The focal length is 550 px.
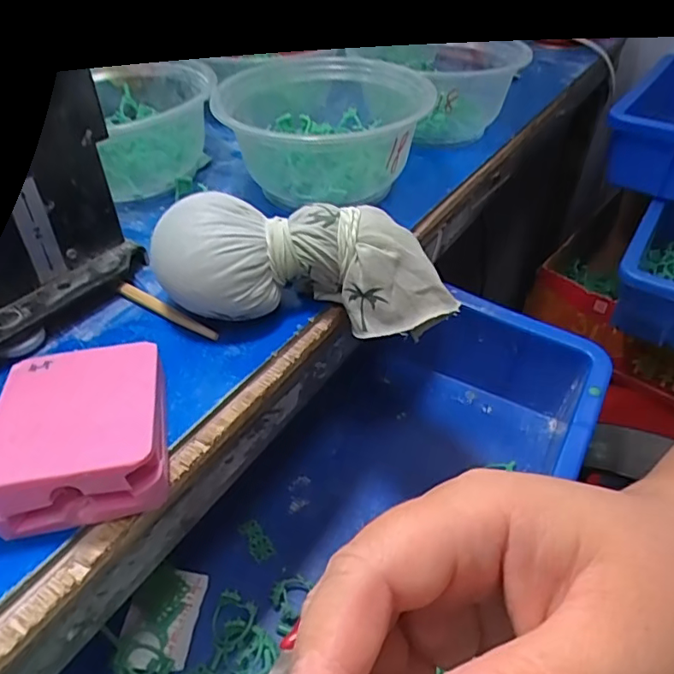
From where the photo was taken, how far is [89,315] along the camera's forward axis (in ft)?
0.912

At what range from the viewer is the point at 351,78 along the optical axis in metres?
0.380

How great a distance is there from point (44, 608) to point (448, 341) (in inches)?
12.00

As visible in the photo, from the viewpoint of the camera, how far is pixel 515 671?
0.108 meters

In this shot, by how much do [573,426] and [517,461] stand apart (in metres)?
0.068

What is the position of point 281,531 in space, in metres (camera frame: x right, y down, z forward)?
(-0.034, 0.120, 0.340)

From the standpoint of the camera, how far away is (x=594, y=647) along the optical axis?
0.366 ft

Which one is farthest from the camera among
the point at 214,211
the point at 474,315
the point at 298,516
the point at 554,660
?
the point at 474,315

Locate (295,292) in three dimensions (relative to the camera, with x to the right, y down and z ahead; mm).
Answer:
(-22, -24, 292)

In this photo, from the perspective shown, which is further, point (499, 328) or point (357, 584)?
point (499, 328)

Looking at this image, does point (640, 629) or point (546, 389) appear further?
point (546, 389)

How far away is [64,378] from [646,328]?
48.6 cm

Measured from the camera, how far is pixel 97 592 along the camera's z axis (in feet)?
0.673

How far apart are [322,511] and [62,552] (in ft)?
0.612

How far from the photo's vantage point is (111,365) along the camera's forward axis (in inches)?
8.80

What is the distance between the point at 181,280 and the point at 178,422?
0.062 metres

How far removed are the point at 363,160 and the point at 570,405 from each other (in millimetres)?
219

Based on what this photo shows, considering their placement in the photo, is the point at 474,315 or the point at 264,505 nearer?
the point at 264,505

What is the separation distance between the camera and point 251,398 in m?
0.242

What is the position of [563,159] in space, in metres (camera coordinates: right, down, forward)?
(0.234, -0.184, 0.570)

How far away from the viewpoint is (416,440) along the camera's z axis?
389 mm

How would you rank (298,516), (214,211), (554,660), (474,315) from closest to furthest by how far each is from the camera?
(554,660), (214,211), (298,516), (474,315)

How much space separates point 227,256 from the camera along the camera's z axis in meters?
0.240
